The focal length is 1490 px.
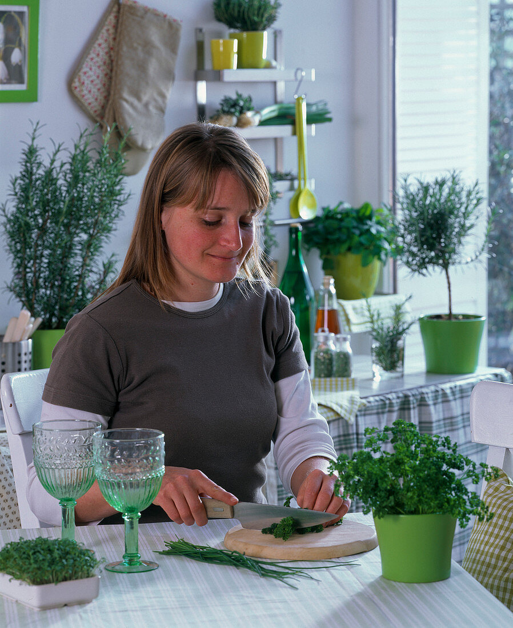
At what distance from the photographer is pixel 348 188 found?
19.0ft

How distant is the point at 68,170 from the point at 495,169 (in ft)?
8.26

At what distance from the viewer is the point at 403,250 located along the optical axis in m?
4.85

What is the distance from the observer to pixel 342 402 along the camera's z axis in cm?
405

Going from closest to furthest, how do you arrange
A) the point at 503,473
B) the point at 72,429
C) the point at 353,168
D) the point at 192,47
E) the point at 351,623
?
the point at 351,623
the point at 72,429
the point at 503,473
the point at 192,47
the point at 353,168

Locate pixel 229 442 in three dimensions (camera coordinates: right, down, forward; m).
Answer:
(-0.05, 0.22, 2.54)

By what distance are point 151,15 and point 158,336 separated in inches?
88.5

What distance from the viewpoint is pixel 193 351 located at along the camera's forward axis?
2.54 meters

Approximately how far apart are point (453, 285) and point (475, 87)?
0.77 meters

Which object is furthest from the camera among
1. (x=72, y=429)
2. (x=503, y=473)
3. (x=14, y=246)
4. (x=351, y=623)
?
(x=14, y=246)

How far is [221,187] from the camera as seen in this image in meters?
2.45

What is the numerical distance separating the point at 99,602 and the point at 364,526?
0.52m

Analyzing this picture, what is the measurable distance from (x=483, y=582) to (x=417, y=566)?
590 mm

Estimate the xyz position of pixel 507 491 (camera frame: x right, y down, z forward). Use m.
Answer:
(0.40, 0.28, 2.38)

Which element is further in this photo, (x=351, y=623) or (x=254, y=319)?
(x=254, y=319)

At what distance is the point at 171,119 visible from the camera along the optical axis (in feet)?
15.8

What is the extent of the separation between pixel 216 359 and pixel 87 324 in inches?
9.5

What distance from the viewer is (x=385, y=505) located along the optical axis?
5.68 feet

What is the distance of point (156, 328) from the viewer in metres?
2.53

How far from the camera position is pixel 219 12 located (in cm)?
482

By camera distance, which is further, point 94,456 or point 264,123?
point 264,123

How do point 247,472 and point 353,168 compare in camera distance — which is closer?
point 247,472

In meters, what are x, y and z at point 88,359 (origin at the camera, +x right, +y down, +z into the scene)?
(-0.27, 0.07, 2.41)
